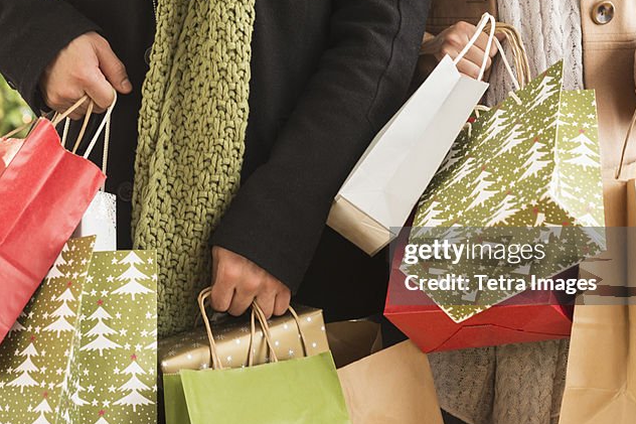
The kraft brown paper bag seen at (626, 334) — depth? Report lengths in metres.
~1.30 m.
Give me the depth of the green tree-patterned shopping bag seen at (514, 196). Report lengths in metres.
~1.25 m.
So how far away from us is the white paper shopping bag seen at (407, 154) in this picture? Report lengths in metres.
~1.36 m.
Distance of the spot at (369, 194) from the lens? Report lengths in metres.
~1.33 m.
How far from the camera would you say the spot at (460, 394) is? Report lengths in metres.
~1.50 m.
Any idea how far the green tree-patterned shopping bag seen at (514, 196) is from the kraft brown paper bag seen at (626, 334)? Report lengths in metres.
~0.20 m.
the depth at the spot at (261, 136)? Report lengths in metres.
~1.49 m.
